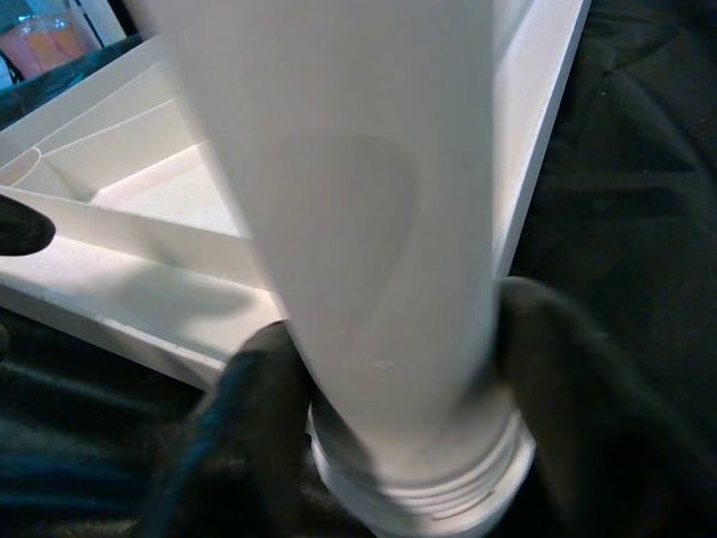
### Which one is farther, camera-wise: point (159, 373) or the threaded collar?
Point (159, 373).

